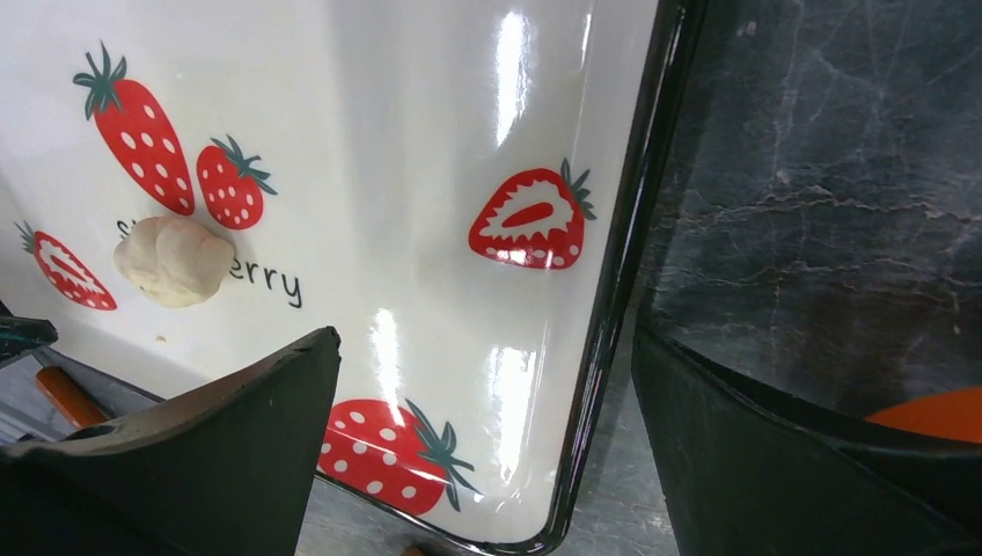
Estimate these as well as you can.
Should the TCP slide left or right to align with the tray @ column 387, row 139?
left

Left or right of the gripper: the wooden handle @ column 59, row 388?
left

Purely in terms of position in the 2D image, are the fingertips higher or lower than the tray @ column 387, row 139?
lower

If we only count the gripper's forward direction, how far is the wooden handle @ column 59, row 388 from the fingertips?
8.5 centimetres

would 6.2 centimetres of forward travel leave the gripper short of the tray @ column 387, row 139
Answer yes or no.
no

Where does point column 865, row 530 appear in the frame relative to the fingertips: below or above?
below

